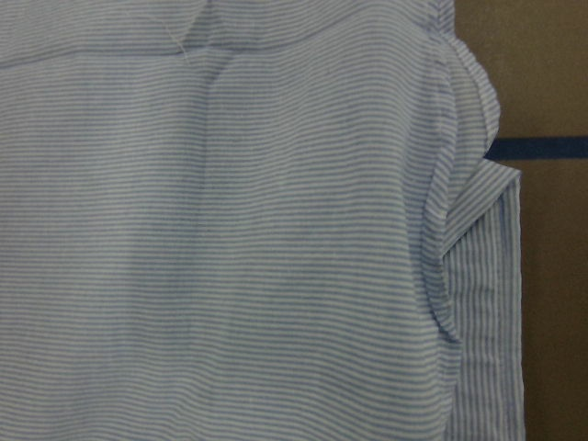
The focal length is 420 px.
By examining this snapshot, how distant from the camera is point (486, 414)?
168 millimetres

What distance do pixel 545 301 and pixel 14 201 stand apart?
0.827 ft

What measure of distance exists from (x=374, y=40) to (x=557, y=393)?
6.29 inches

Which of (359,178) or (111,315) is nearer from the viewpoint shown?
(359,178)

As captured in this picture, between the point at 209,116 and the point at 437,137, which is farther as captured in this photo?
the point at 209,116

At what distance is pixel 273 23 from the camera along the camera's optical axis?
202 millimetres

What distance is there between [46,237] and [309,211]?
133 mm

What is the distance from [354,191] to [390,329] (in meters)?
0.054

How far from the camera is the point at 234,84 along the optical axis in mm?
204

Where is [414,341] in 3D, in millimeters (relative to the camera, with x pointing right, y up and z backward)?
(43, -44, -152)

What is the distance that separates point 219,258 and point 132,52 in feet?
0.379

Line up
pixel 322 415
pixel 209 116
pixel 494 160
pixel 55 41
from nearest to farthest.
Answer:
1. pixel 322 415
2. pixel 494 160
3. pixel 209 116
4. pixel 55 41

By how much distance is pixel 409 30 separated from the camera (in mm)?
180

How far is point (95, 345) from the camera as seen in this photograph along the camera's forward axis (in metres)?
0.197

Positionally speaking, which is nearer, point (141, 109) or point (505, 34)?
point (505, 34)

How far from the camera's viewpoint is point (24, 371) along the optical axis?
203 millimetres

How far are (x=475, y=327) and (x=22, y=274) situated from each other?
0.212 m

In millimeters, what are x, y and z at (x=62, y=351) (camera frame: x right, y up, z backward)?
(-109, -62, -199)

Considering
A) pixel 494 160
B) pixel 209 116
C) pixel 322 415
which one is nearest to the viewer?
pixel 322 415

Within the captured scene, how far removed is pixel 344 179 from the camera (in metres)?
0.170

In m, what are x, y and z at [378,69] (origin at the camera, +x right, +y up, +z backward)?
(0.033, 0.060, -0.171)

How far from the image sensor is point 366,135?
0.168 metres

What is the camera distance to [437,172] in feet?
0.555
